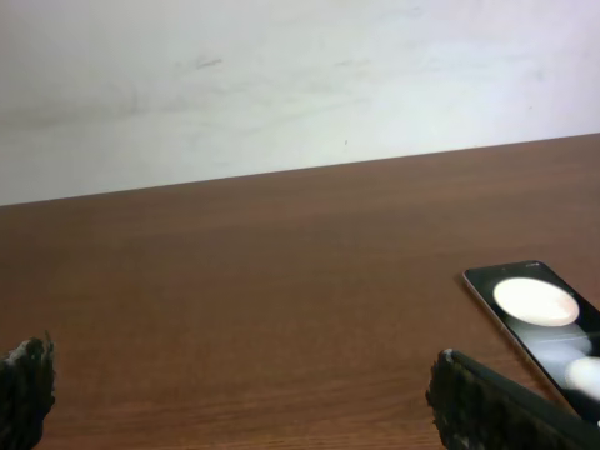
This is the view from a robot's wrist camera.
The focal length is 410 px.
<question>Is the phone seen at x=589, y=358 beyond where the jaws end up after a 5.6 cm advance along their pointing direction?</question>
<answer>Yes</answer>
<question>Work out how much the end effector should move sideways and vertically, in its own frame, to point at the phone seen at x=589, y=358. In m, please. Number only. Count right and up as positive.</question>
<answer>(+0.235, -0.131)</answer>
